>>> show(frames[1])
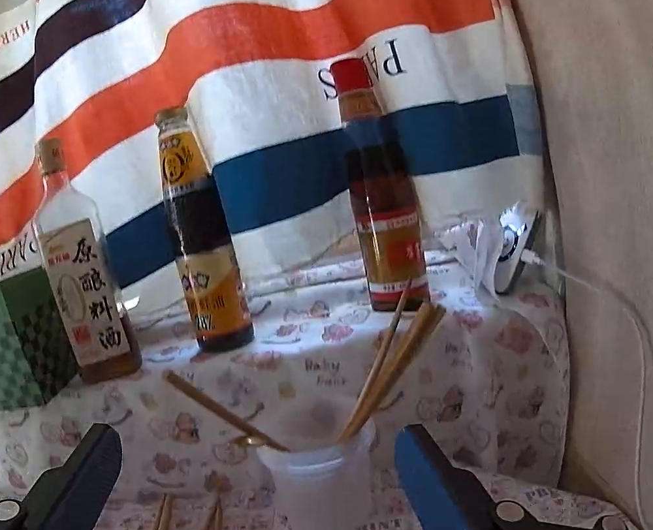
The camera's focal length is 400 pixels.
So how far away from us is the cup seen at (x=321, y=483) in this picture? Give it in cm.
Around 26.8 cm.

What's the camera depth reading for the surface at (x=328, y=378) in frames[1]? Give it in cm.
Around 35.0 cm.

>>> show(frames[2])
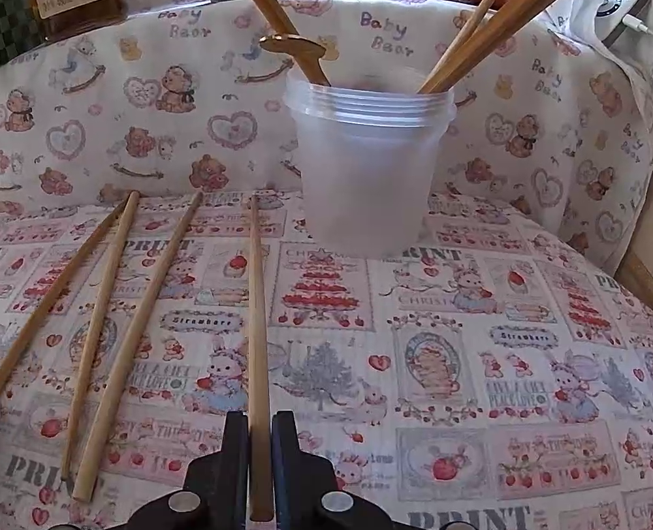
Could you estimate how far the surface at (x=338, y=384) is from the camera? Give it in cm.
17.4 cm or so.

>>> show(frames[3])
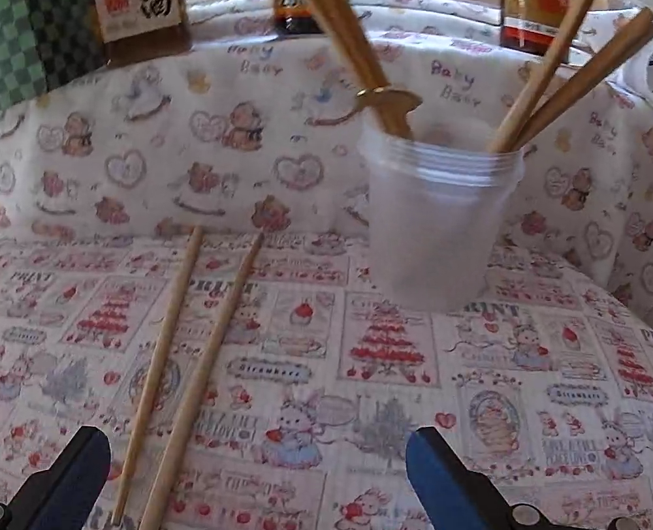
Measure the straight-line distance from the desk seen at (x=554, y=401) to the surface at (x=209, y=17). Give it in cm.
Estimated: 40.0 cm.

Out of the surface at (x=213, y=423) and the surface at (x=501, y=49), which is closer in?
Closer: the surface at (x=213, y=423)

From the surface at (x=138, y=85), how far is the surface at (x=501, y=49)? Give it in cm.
About 26.1 cm.

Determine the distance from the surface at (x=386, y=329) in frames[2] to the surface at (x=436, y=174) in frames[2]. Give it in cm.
16.5 cm or so.

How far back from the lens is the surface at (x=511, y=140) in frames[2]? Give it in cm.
28.8 cm.

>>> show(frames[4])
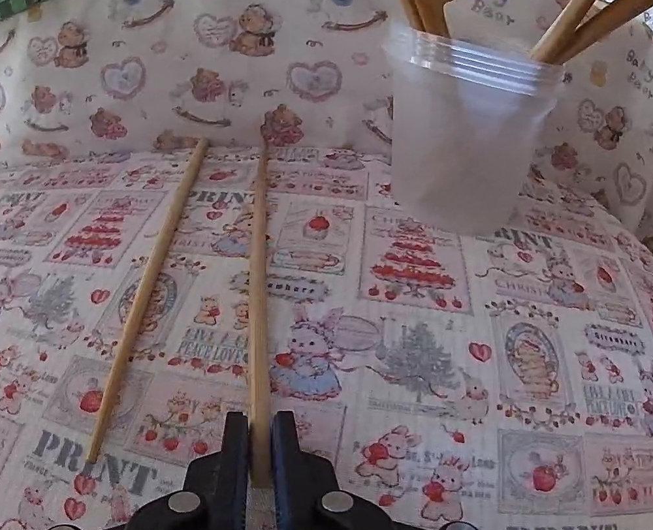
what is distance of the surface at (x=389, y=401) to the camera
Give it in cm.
That's 14.1 cm.

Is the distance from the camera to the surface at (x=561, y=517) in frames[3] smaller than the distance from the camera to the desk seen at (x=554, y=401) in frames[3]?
Yep

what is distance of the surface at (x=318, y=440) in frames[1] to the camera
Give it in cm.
36.0 cm from the camera.

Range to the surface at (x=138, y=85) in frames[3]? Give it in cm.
The camera is 24.4 cm from the surface at (x=138, y=85) in frames[3].

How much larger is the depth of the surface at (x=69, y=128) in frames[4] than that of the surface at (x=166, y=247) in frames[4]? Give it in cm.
It's 6.3 cm farther away.

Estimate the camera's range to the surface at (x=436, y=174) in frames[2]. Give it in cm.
Estimated at 31.3 cm.

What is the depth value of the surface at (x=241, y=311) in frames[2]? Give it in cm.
Somewhere near 20.7 cm.

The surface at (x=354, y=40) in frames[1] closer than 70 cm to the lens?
Yep

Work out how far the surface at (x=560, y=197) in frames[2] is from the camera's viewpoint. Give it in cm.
Close to 28.9 cm.

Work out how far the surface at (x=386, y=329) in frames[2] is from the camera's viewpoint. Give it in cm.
It's 20.2 cm away.

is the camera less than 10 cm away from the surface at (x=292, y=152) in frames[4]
Nope

